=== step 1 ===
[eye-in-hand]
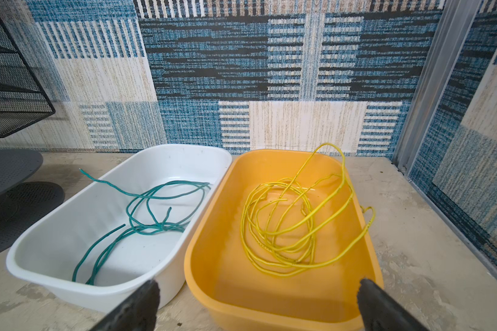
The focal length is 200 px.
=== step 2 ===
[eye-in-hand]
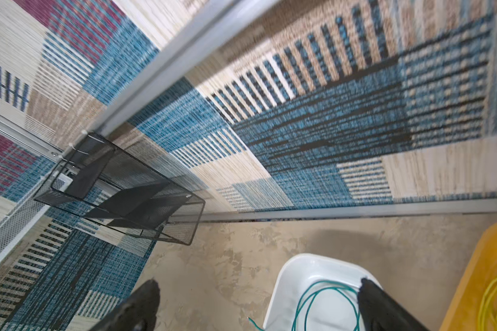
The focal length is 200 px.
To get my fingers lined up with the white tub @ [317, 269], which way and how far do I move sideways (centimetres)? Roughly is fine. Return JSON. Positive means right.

{"right_cm": 10}

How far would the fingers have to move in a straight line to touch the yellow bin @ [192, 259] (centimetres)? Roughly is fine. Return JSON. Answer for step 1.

{"answer_cm": 10}

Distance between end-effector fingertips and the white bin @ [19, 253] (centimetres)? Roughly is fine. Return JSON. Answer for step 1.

{"answer_cm": 24}

